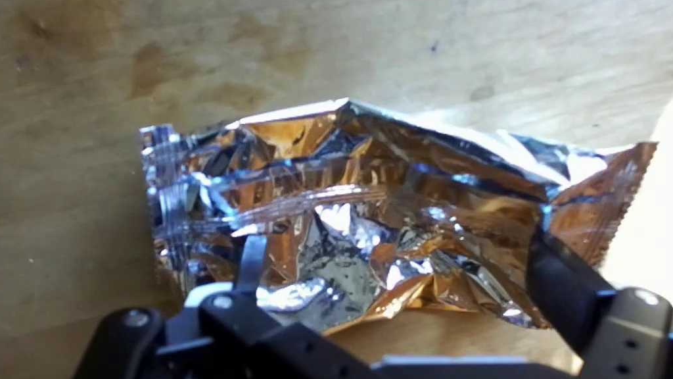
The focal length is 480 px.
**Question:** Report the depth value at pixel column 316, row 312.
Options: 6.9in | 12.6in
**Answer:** 6.9in

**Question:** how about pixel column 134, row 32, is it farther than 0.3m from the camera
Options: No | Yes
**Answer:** No

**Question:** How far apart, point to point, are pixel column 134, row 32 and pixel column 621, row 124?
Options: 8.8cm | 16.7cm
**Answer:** 16.7cm

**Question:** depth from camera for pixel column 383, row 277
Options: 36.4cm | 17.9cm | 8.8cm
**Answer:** 17.9cm

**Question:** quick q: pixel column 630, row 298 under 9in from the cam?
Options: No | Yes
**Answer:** Yes

